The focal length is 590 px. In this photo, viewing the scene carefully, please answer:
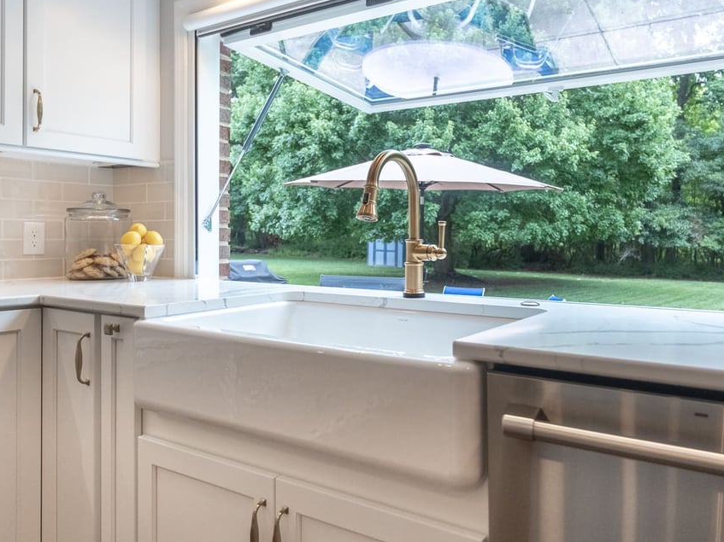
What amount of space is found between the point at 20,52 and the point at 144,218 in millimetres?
731

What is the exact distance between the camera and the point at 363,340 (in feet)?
5.59

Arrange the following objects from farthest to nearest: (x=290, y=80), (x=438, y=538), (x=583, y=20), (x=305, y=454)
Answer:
(x=290, y=80) > (x=583, y=20) > (x=305, y=454) > (x=438, y=538)

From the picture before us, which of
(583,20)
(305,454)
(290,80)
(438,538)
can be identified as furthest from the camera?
(290,80)

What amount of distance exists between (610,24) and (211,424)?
4.79ft

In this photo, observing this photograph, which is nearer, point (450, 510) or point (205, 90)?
point (450, 510)

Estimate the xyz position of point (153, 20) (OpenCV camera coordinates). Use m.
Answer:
(-0.81, -0.98, 2.31)

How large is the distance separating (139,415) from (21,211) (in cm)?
117

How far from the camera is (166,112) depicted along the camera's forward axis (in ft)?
7.65

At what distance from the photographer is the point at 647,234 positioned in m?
1.62

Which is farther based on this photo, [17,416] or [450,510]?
[17,416]

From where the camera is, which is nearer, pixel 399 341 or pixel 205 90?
pixel 399 341

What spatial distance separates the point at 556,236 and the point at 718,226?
0.45 metres

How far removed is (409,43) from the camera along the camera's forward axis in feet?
6.48

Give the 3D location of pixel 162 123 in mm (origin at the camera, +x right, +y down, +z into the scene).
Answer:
(-782, -584, 2343)

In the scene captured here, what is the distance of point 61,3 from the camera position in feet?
6.60

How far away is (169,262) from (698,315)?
1847 millimetres

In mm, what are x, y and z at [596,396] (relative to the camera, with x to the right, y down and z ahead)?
(329, 176, 824)

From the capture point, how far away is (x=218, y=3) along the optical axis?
212 centimetres

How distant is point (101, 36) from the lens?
2139 mm

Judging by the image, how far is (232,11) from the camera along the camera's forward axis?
209cm

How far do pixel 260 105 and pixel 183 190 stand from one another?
882mm

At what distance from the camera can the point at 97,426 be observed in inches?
63.9
